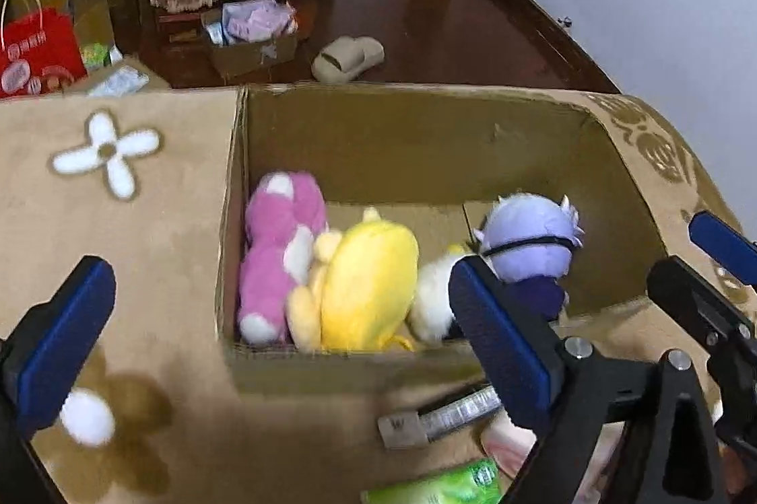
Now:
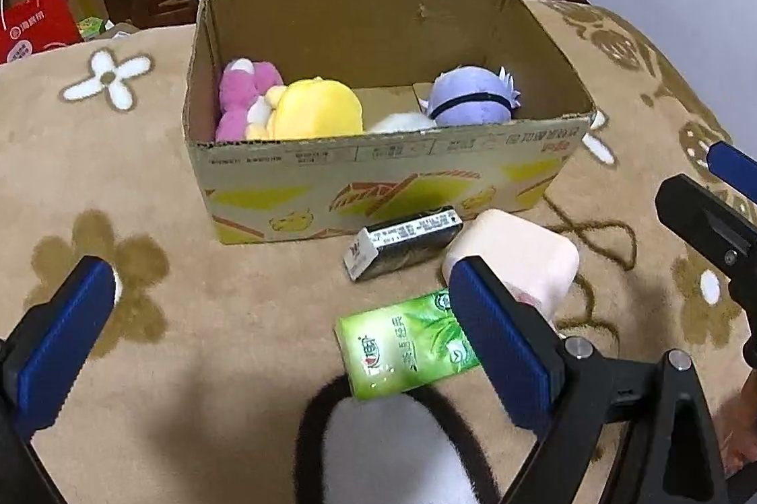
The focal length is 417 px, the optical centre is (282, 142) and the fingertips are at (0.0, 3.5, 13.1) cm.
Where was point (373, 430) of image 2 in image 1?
out of view
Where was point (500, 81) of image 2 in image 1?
[565, 216]
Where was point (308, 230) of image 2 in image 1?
[341, 389]
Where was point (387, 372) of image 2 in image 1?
out of view
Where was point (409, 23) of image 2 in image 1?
[476, 142]
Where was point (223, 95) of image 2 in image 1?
[253, 222]
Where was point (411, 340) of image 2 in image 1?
out of view
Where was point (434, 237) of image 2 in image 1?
[483, 416]
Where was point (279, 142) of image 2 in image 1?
[333, 350]
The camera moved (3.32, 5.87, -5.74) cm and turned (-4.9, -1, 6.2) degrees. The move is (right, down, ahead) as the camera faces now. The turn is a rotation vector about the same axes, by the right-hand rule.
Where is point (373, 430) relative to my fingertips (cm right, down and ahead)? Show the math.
Match in image 1: out of view, so can't triangulate
Depth by eye ~ 19.9 cm
Right of the camera ~ 5.4 cm
Down from the camera ~ 17.0 cm
Offset = (right, down, depth) - fingertips = (5.4, 17.0, 19.9) - (0.0, 3.5, 13.1) = (5.4, 13.5, 6.8) cm
If I closed now, would that point be between the fingertips? no
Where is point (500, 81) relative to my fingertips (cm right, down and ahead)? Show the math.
Match in image 1: (565, 216)
Lens distortion: too large to triangulate
Depth by eye ~ 29.7 cm
Right of the camera ~ 17.4 cm
Down from the camera ~ -4.9 cm
Offset = (right, down, depth) - fingertips = (17.4, -4.9, 29.7) - (0.0, 3.5, 13.1) = (17.4, -8.4, 16.6) cm
If I closed now, would that point be between the fingertips? no
